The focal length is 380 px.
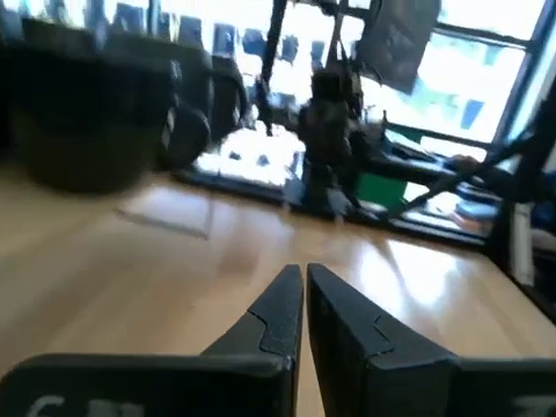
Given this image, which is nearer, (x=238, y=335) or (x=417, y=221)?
(x=238, y=335)

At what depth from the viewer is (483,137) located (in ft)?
10.809

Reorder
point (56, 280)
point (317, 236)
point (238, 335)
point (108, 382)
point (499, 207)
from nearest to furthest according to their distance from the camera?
point (108, 382) < point (238, 335) < point (56, 280) < point (317, 236) < point (499, 207)

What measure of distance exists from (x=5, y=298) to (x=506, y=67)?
371.2 cm

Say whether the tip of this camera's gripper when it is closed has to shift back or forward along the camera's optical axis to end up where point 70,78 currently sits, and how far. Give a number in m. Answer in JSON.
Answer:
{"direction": "forward", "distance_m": 0.130}

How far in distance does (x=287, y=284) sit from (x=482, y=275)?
0.663 m

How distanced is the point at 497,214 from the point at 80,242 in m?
0.720

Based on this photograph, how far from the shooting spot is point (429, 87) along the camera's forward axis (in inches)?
128.16

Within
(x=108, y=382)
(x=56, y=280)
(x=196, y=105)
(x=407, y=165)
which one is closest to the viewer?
(x=108, y=382)

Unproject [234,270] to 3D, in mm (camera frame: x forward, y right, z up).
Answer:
(479, -56, -80)

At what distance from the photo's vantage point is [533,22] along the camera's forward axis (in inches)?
118.04

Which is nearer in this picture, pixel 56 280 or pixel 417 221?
pixel 56 280

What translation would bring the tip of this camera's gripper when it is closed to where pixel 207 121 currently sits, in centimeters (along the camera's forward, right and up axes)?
(22.2, -6.9, 9.8)

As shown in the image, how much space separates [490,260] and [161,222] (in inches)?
24.06

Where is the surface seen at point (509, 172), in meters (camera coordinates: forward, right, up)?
(0.712, 0.432, 0.068)

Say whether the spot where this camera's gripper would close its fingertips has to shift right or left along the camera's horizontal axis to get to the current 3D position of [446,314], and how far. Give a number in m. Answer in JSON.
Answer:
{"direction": "right", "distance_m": 0.212}

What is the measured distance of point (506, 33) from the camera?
304.9cm

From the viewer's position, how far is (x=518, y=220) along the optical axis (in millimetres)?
689

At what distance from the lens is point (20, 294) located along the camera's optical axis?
348 mm

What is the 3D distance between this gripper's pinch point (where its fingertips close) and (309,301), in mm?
17

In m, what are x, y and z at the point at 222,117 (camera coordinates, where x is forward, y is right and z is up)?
(0.347, -0.051, 0.084)

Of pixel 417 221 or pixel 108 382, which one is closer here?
pixel 108 382

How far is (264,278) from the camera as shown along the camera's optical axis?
1.563 feet

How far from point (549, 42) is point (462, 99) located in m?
0.719

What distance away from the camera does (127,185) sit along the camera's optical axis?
10.71 inches

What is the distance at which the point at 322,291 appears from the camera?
0.086 m

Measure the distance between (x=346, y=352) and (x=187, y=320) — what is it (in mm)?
329
